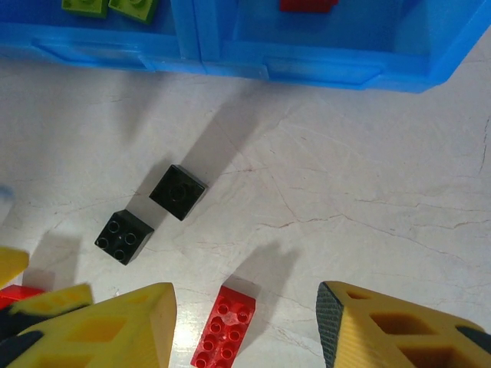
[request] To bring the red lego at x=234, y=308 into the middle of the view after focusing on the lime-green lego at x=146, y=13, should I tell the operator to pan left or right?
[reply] right
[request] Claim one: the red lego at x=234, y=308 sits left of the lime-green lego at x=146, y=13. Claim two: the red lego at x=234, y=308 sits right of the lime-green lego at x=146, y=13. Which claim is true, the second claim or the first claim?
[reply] the second claim
